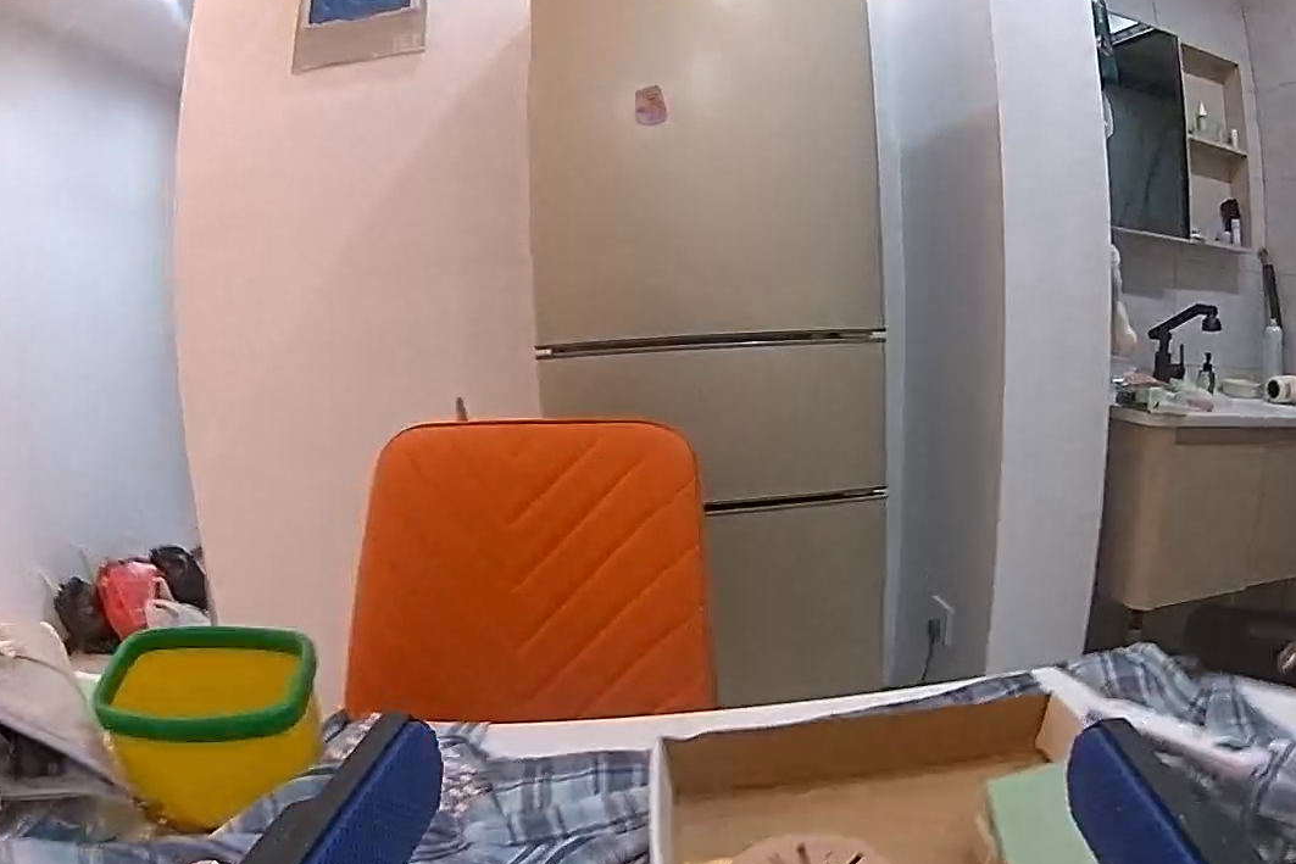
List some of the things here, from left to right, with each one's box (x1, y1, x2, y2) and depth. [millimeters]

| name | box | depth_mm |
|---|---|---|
| yellow green plastic bin | [95, 626, 321, 830] | 299 |
| orange chair | [346, 420, 714, 723] | 667 |

